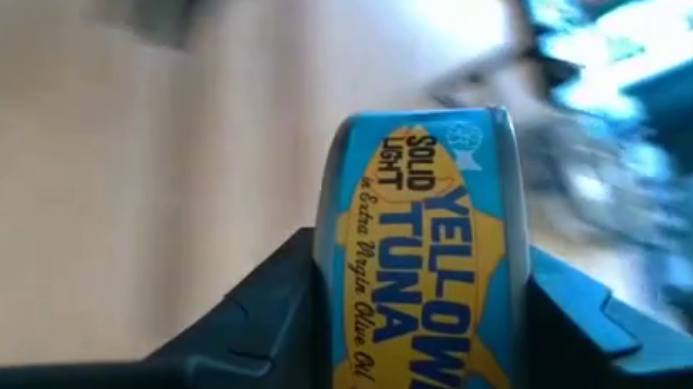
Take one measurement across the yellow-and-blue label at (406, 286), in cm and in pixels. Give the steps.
Physical span: about 2.6 cm
Opposite edges: (332, 290), (509, 282)
Apparent span = sqrt((509 - 332)^2 + (290 - 282)^2) = 177 px
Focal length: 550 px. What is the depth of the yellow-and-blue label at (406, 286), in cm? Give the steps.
Distance from the camera = focal length * physical span / apparent span = 550 * 2.6 / 177 = 8.1 cm
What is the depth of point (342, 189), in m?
0.088
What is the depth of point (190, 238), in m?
0.207
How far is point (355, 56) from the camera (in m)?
0.335
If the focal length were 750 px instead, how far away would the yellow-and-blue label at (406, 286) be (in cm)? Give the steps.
Distance from the camera = focal length * physical span / apparent span = 750 * 2.6 / 177 = 11.0 cm
